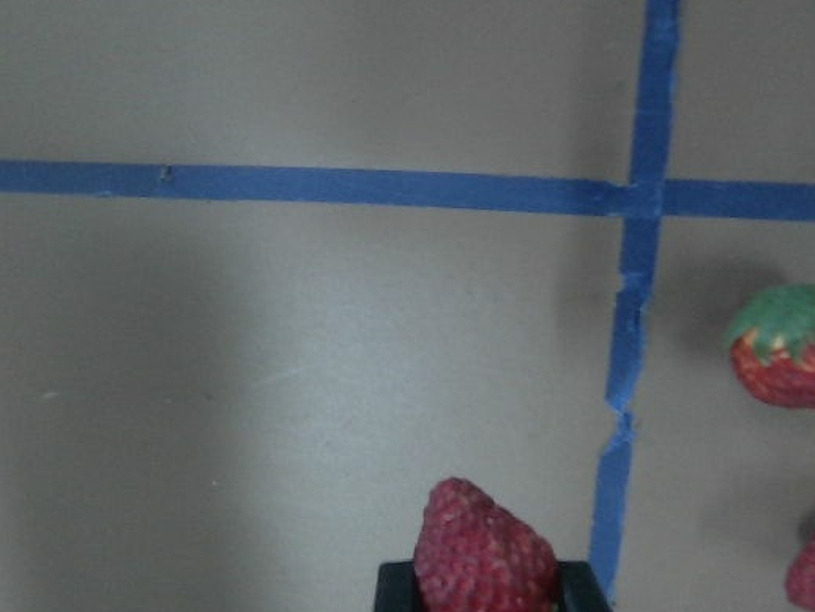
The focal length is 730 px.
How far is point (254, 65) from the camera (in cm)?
20.1
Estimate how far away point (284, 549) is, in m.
0.25
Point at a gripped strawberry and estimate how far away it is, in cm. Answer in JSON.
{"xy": [487, 579], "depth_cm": 13.7}
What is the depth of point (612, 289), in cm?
20.6
